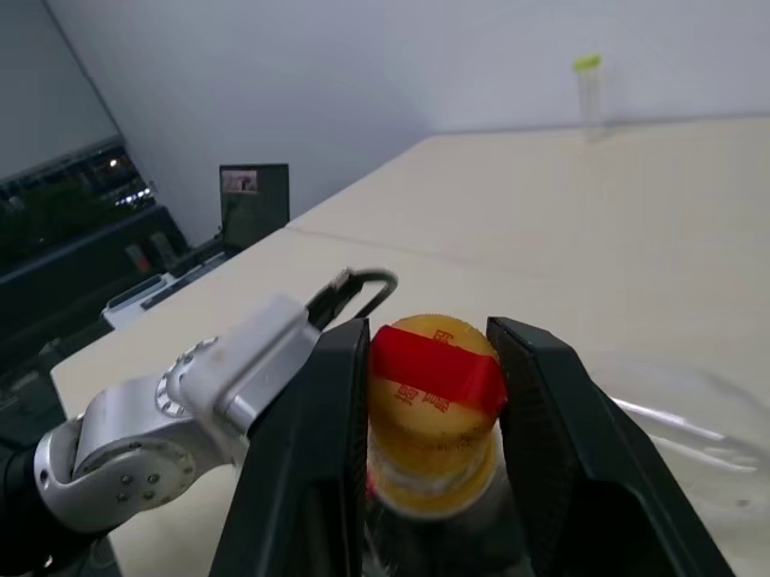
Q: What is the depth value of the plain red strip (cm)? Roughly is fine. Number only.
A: 9
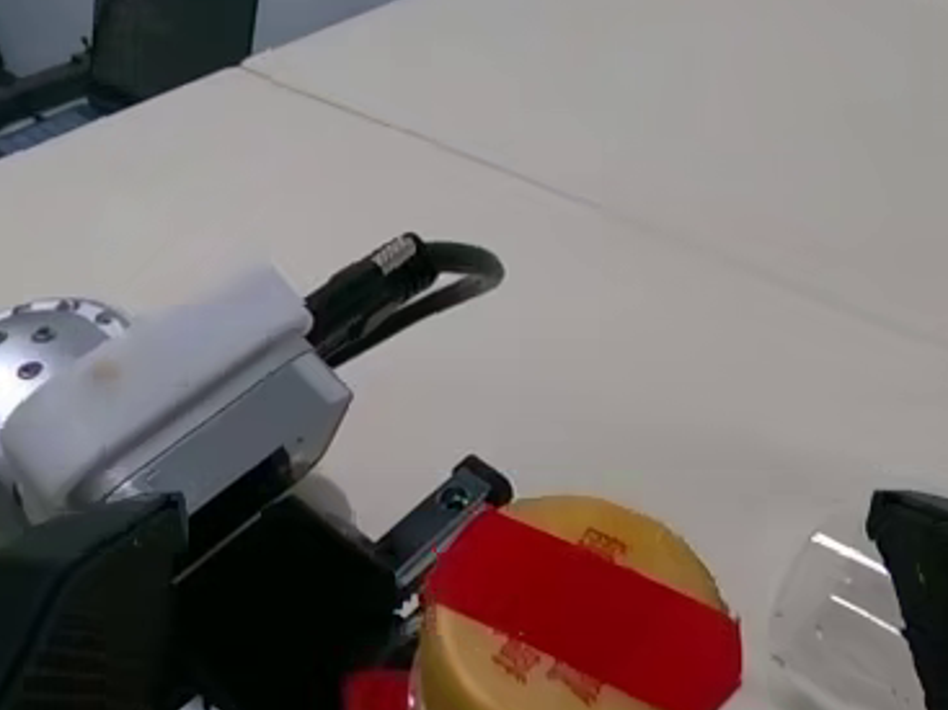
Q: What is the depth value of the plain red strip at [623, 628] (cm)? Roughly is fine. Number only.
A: 10
